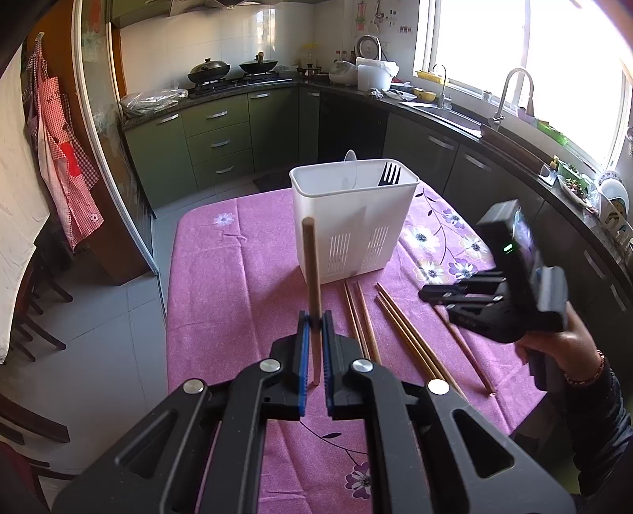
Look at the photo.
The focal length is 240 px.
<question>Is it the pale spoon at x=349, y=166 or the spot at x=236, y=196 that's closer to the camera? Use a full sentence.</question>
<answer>Measured from the camera, the closer of the pale spoon at x=349, y=166 and the spot at x=236, y=196 is the pale spoon at x=349, y=166.</answer>
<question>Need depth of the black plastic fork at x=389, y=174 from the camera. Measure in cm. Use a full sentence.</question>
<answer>The black plastic fork at x=389, y=174 appears at a camera distance of 29.3 centimetres.</answer>
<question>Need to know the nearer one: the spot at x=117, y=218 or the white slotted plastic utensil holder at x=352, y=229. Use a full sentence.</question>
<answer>For the spot at x=117, y=218 versus the white slotted plastic utensil holder at x=352, y=229, closer to the camera is the white slotted plastic utensil holder at x=352, y=229.</answer>
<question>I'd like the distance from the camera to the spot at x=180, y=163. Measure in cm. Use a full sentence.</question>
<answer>Relative to the camera, the spot at x=180, y=163 sits at a depth of 143.7 centimetres.</answer>
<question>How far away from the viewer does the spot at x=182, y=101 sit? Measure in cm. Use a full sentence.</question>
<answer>The image puts the spot at x=182, y=101 at a depth of 118.9 centimetres.</answer>
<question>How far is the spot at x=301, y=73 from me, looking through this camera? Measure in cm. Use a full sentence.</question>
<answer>Along the camera's viewing axis, the spot at x=301, y=73 is 162.6 centimetres out.</answer>
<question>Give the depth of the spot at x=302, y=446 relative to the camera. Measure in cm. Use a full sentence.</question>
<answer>Measured from the camera, the spot at x=302, y=446 is 20.5 centimetres away.</answer>
